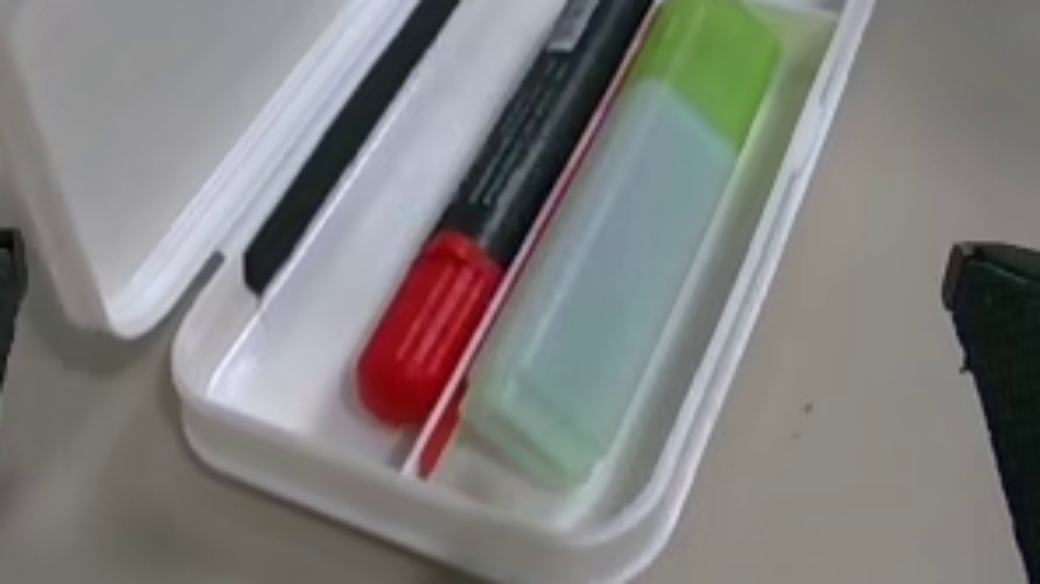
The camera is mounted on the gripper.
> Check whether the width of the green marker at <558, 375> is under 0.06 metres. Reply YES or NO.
YES
